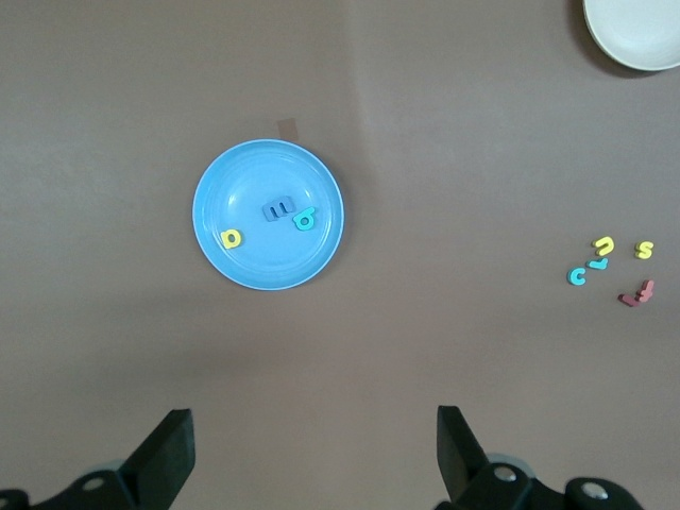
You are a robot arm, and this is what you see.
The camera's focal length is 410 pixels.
- Would a 40 cm slot accommodate the blue plate at x=268, y=201 widthwise? Return a boolean.
- true
- How far off is the blue plate at x=268, y=201 from whoever took this picture?
- 55.9 cm
